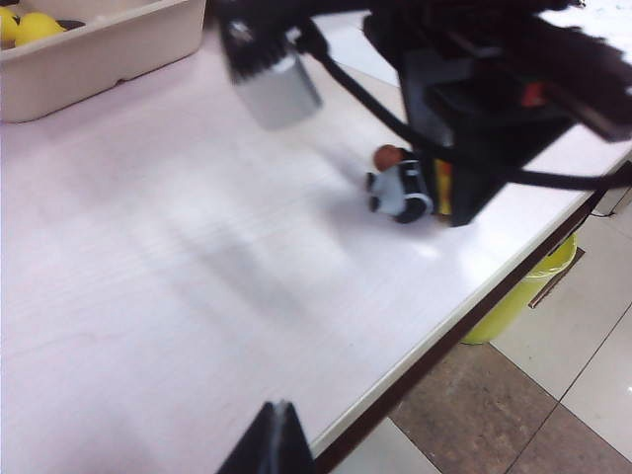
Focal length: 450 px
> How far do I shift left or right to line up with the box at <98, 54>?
Left 12.1 cm
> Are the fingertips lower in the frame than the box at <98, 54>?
Yes
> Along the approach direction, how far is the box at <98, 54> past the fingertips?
~20.8 cm
